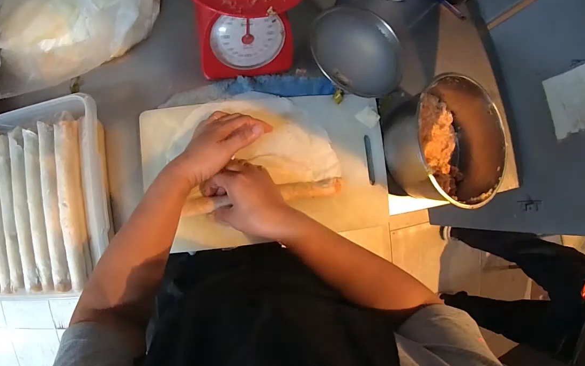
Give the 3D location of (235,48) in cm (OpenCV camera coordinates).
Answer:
(-7.7, -19.7, 44.9)

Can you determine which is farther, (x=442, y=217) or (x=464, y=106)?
(x=442, y=217)

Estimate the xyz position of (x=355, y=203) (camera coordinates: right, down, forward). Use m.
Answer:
(0.099, 0.032, 0.504)

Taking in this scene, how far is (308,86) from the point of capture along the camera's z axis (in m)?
0.51

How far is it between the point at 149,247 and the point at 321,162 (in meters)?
0.28

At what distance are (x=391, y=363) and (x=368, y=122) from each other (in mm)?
369

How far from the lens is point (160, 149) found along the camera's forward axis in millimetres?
434

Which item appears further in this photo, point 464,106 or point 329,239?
point 464,106

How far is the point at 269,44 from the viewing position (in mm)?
458

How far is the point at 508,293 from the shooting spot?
149.6 cm

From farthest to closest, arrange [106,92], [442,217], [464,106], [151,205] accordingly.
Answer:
[442,217] → [464,106] → [106,92] → [151,205]

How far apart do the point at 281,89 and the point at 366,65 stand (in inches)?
5.74

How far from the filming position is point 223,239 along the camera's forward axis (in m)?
0.46

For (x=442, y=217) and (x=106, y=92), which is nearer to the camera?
(x=106, y=92)

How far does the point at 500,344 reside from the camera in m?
1.06

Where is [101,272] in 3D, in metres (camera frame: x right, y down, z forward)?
(-0.191, 0.092, 0.284)

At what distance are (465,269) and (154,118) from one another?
62.93 inches

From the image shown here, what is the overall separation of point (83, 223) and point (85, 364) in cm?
21.3

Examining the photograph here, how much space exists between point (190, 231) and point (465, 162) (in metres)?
0.50

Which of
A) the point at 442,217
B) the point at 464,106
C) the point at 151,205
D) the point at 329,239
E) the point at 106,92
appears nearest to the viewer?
the point at 151,205

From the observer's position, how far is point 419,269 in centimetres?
146.5

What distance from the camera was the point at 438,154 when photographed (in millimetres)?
552

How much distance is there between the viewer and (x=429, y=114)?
0.52 m
